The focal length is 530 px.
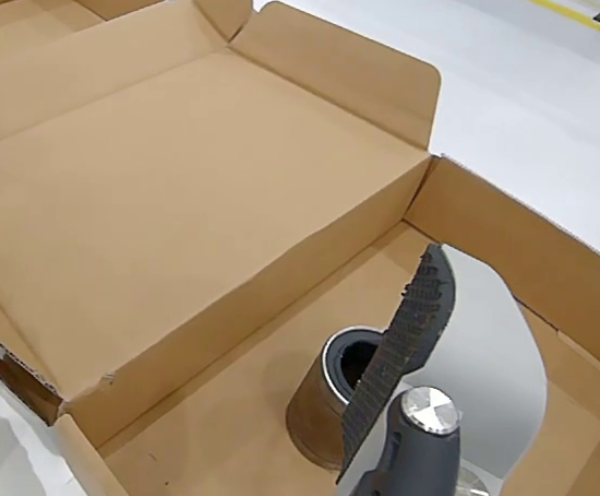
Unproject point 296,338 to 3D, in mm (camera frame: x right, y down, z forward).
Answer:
(-7, 60, 354)

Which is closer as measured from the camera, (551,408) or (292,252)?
(292,252)

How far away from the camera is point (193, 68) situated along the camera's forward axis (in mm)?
445

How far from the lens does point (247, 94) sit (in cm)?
42.9

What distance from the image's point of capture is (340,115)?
425 millimetres

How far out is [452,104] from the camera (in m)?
1.903

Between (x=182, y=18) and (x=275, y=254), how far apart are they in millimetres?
278

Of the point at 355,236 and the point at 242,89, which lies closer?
the point at 355,236

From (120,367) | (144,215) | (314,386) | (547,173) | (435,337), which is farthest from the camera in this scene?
(547,173)

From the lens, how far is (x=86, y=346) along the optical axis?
24.7 centimetres

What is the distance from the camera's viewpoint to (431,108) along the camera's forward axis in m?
0.406

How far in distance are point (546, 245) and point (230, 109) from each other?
0.240 meters

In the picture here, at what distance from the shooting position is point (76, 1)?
56.8 centimetres

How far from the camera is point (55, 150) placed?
34.3 cm

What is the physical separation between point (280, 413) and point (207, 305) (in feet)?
0.281

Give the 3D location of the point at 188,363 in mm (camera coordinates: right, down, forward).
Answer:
(-67, 68, 299)

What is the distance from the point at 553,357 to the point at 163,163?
297 millimetres

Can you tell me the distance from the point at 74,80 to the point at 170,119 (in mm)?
88

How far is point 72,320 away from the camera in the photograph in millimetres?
256

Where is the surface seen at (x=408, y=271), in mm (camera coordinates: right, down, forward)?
(73, 18, 416)

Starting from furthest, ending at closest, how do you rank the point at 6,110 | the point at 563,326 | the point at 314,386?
the point at 563,326 > the point at 6,110 > the point at 314,386

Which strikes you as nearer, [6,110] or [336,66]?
[6,110]

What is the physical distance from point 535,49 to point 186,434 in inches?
92.59
